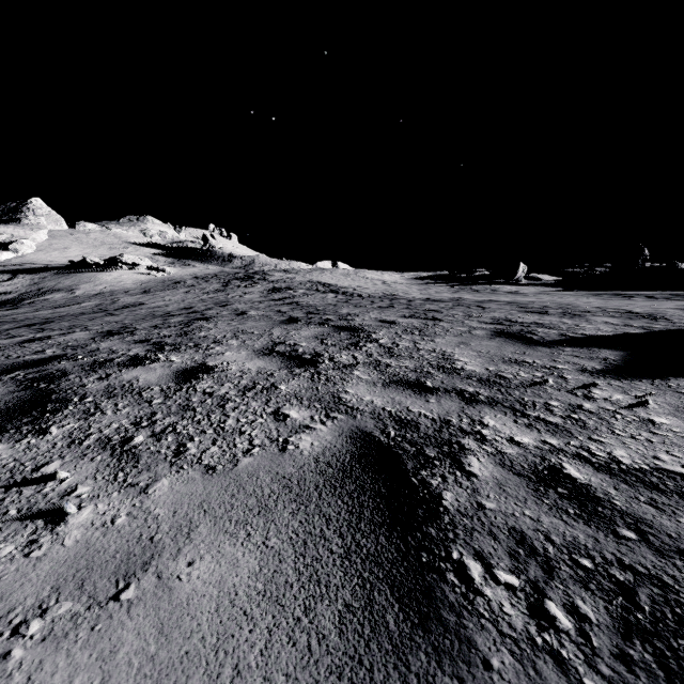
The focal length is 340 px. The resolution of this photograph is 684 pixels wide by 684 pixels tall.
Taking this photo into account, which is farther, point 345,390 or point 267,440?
point 345,390

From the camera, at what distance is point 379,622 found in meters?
0.86

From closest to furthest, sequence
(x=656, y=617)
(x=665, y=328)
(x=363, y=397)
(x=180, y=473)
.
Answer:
(x=656, y=617) < (x=180, y=473) < (x=363, y=397) < (x=665, y=328)

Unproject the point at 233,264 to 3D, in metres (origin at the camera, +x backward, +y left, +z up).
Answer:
(-54.53, 17.30, 12.35)

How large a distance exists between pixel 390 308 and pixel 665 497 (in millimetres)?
8742

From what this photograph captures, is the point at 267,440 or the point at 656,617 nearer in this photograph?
the point at 656,617

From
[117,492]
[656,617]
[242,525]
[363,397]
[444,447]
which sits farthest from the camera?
[363,397]

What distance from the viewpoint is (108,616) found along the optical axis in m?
0.88

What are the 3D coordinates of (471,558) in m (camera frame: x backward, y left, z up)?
(-1.05, -0.40, -0.67)

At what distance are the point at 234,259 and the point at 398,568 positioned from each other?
60.9 meters

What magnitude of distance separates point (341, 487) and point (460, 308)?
9.22m

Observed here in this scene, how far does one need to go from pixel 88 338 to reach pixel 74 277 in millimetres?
25367

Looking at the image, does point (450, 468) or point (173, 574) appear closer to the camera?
point (173, 574)

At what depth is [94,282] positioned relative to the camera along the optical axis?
23.4 meters

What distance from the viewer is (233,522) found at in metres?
1.22

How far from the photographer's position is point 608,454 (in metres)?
1.67

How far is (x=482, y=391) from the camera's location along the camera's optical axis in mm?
2588

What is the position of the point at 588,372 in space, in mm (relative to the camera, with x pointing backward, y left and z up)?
(-3059, -2203, -272)

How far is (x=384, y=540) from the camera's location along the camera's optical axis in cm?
113

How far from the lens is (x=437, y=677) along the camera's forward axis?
2.43 feet

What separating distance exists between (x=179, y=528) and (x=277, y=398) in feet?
4.34

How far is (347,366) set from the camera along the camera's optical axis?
337cm

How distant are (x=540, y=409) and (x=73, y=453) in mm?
2685
